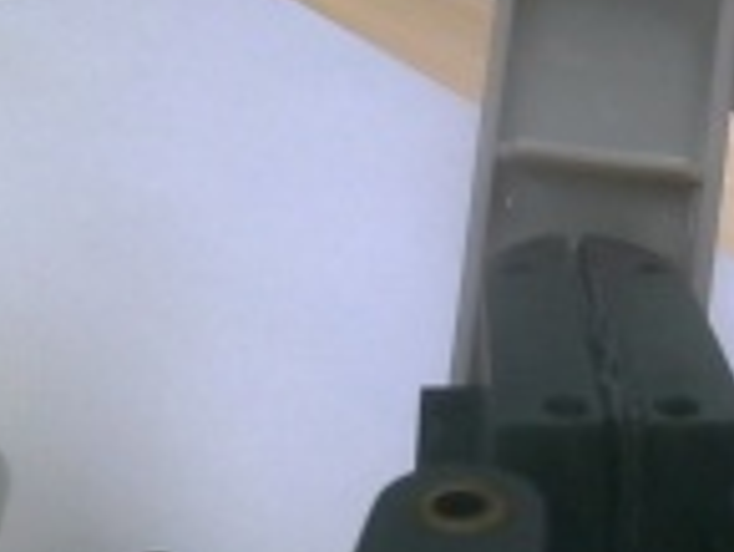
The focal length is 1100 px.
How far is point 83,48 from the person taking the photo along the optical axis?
41.6 cm

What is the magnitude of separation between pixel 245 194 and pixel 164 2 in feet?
0.43

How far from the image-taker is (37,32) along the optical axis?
0.42 meters

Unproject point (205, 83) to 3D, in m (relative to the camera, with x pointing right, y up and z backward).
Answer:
(-0.056, 0.069, -0.399)

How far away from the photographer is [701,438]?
7.9 cm

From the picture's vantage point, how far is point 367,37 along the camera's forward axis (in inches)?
18.31

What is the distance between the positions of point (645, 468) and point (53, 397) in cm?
23.0

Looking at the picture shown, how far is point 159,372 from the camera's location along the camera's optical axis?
0.29 meters

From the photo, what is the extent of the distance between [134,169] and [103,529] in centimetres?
13.8

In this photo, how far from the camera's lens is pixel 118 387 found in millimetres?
289

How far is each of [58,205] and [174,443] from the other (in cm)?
10.5

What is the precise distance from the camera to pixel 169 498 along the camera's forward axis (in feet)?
0.86

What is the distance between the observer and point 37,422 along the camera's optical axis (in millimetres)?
281

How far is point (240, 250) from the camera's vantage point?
0.33 m

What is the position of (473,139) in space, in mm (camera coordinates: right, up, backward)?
(37, 46, -372)

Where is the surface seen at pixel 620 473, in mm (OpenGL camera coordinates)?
(19, -15, -80)
